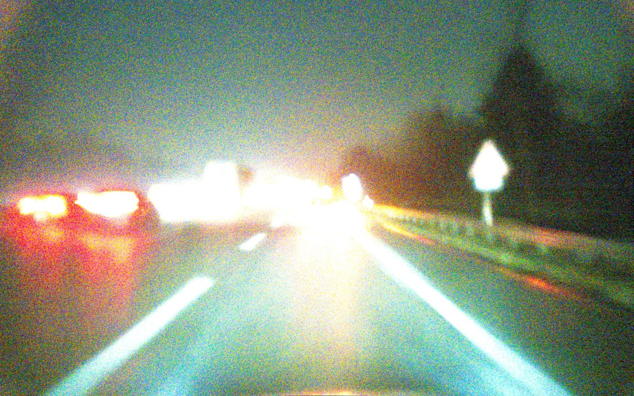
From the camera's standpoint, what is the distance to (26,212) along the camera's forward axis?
2110cm

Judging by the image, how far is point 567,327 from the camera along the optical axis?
6396 mm

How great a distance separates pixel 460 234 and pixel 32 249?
14373mm

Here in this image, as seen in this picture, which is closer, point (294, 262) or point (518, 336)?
point (518, 336)

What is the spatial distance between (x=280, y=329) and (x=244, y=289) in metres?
2.34

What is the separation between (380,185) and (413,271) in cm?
6916

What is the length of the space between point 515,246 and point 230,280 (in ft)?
29.6

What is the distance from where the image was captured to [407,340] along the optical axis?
19.1 ft

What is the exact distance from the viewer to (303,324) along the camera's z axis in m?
6.47

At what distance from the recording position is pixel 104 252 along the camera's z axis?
45.5 feet

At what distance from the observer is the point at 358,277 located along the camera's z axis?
10.2 meters

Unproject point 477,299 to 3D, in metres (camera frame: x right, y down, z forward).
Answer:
(2.32, 1.49, 7.95)

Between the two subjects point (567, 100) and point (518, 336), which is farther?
point (567, 100)

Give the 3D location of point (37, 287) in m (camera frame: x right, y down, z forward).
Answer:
(-4.61, 1.43, 8.64)

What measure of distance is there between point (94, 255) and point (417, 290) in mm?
8086

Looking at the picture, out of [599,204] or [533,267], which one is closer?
[533,267]

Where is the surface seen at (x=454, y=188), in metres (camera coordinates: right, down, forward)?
(4.44, -0.18, 17.82)

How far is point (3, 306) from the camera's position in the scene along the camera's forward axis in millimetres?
7180

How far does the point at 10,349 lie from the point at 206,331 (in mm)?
1936

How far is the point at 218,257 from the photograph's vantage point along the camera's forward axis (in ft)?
43.6

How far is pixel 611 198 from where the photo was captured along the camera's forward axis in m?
18.2

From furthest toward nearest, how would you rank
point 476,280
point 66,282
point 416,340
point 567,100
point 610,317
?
point 567,100
point 476,280
point 66,282
point 610,317
point 416,340

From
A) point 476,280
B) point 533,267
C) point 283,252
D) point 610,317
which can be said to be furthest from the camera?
point 283,252
